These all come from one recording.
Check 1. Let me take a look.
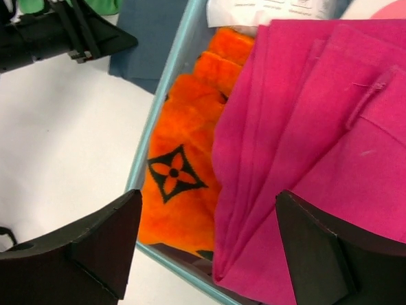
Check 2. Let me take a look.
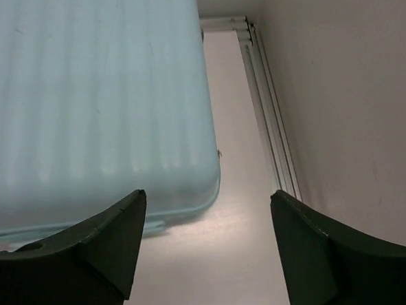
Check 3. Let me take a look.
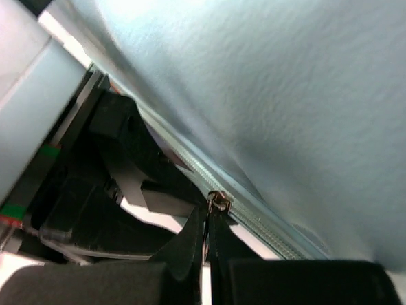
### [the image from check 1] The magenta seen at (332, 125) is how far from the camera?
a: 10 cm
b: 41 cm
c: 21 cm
c: 21 cm

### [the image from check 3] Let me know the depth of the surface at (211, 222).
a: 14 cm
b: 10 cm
b: 10 cm

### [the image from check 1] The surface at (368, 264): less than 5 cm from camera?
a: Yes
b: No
b: No

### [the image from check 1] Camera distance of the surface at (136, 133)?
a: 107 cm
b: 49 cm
b: 49 cm

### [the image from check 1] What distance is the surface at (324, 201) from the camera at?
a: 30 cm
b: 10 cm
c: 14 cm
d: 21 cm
d: 21 cm

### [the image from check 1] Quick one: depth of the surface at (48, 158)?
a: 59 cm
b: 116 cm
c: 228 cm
a: 59 cm

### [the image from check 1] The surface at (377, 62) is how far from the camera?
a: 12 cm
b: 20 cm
b: 20 cm

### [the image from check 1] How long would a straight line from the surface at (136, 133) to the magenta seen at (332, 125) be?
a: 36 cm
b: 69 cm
a: 36 cm

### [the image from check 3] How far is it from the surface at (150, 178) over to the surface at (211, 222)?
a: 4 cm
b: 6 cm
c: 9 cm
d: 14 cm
b: 6 cm

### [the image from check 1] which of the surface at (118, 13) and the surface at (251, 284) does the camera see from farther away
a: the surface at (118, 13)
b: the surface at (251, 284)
a: the surface at (118, 13)

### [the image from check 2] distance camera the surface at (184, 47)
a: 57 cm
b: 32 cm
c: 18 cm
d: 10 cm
b: 32 cm

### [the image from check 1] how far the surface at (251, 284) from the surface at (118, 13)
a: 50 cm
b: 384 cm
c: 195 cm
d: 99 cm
a: 50 cm

